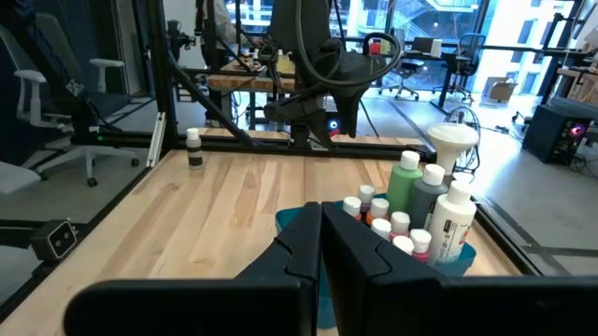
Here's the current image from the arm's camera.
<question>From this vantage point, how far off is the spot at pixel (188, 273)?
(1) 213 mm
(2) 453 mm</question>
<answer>2</answer>
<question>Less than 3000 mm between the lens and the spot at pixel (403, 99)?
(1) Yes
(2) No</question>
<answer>2</answer>
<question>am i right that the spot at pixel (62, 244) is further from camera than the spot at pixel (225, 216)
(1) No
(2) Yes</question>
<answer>1</answer>
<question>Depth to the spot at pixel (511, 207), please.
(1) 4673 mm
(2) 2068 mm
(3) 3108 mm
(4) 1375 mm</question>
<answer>2</answer>
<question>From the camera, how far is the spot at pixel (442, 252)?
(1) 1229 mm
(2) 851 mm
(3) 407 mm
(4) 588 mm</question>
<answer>3</answer>
